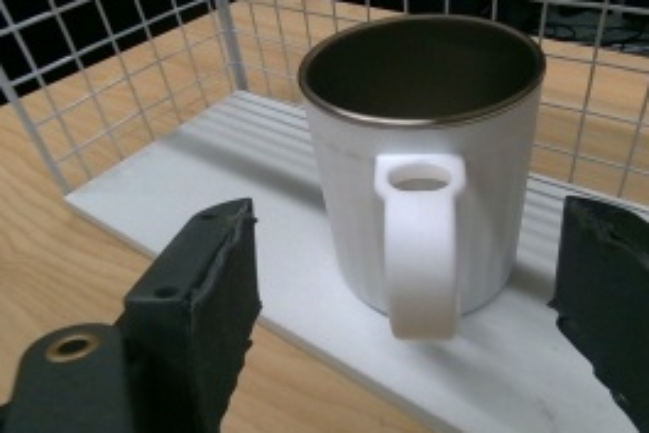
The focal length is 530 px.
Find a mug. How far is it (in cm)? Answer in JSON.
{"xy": [422, 84], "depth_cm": 23.3}
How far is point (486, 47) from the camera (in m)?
0.212
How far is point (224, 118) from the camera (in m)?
0.377
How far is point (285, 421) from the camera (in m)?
0.213
